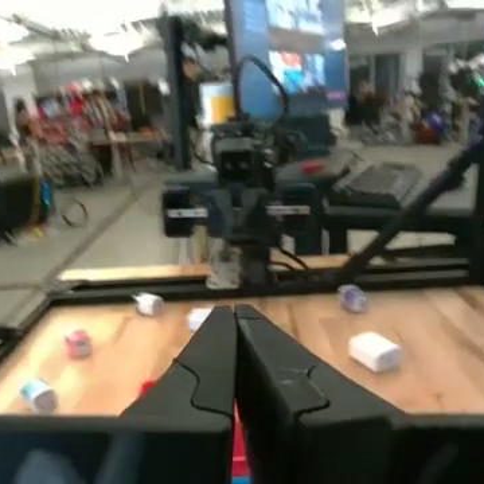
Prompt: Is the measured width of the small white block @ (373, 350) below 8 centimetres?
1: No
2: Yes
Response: 2

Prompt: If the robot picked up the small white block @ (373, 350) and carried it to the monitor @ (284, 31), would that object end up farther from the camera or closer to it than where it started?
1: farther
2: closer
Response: 1

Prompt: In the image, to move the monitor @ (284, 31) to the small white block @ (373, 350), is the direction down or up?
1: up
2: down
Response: 2

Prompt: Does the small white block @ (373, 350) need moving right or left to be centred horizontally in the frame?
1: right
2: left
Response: 2

